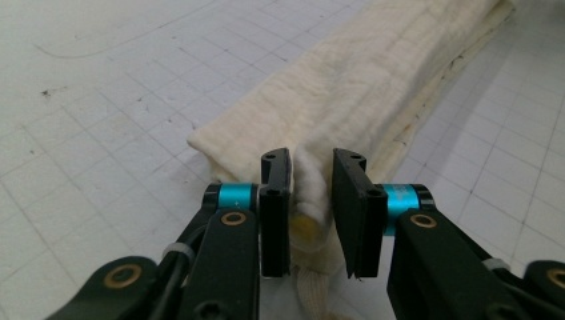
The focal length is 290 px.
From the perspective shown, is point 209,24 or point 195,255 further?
point 209,24

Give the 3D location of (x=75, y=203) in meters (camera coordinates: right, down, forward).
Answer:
(-0.088, 0.018, 0.122)

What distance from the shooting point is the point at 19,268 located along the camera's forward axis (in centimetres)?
10.6

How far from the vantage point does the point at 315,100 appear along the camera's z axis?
14.5cm

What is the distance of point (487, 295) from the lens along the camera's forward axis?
0.159 feet

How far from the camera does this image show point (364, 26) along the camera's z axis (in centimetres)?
17.8

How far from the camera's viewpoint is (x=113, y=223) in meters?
0.118

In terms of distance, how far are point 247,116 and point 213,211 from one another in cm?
6.8

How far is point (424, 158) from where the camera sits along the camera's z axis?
15.0 centimetres

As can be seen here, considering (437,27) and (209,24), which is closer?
(437,27)

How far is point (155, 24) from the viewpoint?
8.33 inches

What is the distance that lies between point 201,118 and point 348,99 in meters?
0.078

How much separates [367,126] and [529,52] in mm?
190

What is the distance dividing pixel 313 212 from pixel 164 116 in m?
0.104

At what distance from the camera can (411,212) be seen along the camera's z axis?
0.237 ft

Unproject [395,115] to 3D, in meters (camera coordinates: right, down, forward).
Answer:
(0.055, -0.022, 0.141)

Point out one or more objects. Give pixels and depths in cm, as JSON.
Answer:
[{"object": "folded cream cloth", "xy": [372, 86], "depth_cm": 14.4}]

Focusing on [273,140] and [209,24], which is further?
[209,24]
